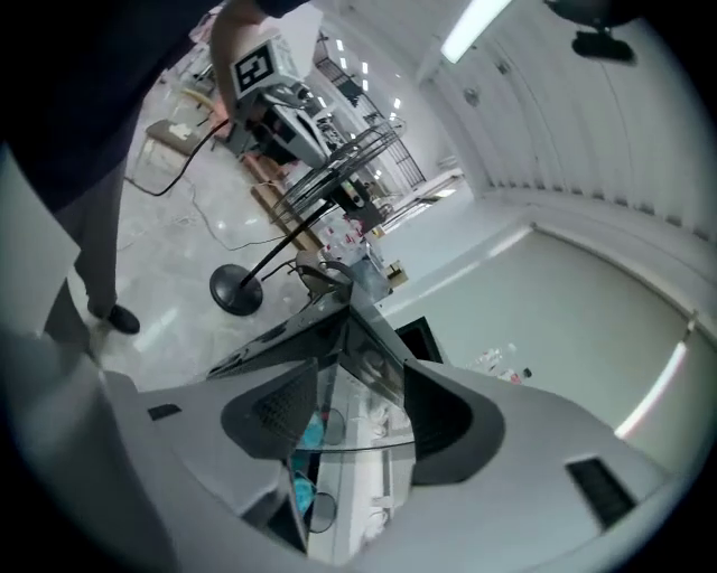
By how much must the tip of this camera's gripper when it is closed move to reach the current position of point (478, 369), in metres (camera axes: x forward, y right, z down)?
(0.361, 0.401, 0.252)

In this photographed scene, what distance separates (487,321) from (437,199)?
15.324 ft

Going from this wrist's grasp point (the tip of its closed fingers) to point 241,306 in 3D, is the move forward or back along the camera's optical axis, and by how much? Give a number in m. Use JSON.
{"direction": "forward", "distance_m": 0.919}

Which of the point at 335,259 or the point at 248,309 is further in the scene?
the point at 335,259

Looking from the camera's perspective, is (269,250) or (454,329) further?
(269,250)

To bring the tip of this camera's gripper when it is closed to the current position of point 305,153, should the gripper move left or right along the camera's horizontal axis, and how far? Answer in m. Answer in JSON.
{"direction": "left", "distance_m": 0.069}

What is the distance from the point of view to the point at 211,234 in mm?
1065

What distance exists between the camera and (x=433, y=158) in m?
5.88

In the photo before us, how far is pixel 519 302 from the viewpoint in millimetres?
1024

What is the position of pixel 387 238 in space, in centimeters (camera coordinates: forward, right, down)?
(369.1, 55.8, -90.4)

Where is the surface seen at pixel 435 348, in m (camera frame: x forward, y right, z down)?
(0.479, 0.225, 0.212)

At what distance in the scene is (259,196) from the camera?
1810 millimetres

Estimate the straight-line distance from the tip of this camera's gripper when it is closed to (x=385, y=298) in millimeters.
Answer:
1782

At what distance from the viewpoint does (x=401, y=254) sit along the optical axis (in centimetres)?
253.3

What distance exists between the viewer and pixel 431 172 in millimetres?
6216

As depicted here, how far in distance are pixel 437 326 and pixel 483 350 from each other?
0.47 m

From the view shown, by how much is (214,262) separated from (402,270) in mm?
1855

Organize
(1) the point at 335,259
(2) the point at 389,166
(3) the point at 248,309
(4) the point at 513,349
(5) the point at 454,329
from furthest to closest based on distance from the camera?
(2) the point at 389,166
(1) the point at 335,259
(5) the point at 454,329
(3) the point at 248,309
(4) the point at 513,349

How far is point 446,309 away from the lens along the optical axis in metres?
1.48

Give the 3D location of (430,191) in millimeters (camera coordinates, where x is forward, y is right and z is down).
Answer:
(6123, 2760, -3524)

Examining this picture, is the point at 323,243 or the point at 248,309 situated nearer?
the point at 248,309

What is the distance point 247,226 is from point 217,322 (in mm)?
1058

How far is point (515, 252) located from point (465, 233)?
0.64 m

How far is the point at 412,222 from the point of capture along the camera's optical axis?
3.51 m

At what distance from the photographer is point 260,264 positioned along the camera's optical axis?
3.242ft

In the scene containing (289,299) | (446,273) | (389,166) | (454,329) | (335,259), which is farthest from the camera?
(389,166)

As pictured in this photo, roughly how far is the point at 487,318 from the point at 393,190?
7125mm
